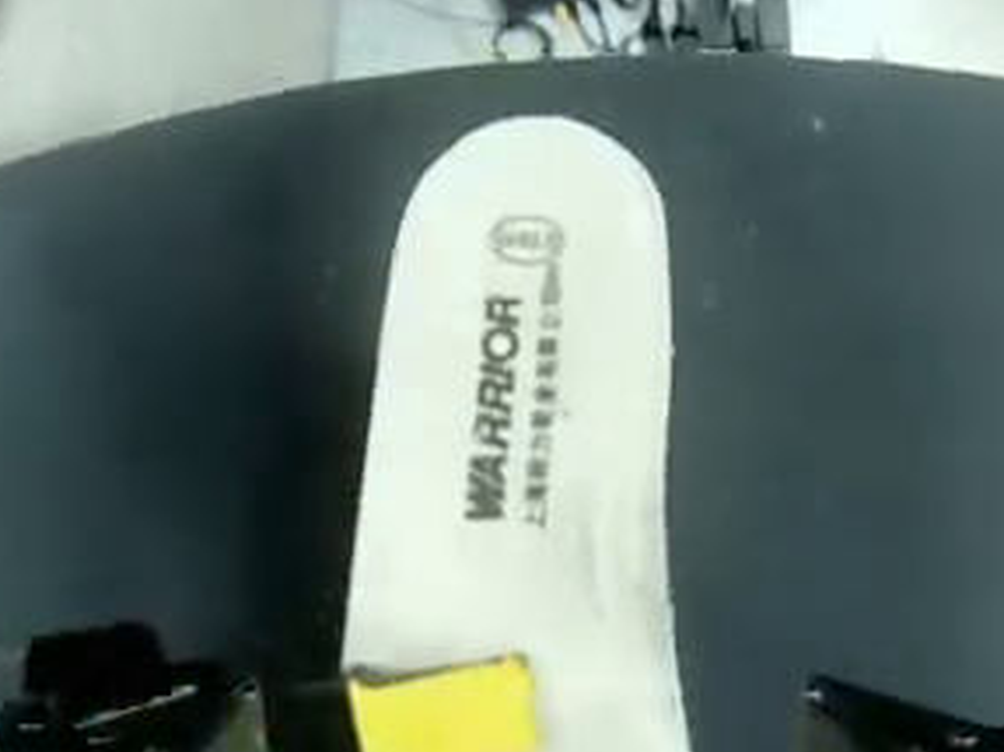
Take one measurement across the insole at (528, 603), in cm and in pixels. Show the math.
Physical span ≈ 7.1 cm
Edge pixels: (351, 603), (669, 603)
Span in the image = 669 - 351 = 318 px
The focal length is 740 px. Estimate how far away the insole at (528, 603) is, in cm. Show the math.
Depth = focal length · physical span / span in the image = 740 · 7.1 / 318 = 16.5 cm
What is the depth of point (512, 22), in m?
0.935
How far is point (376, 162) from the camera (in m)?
0.322
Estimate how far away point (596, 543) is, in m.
0.159
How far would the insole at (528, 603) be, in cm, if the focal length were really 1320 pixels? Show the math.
Depth = focal length · physical span / span in the image = 1320 · 7.1 / 318 = 29.5 cm
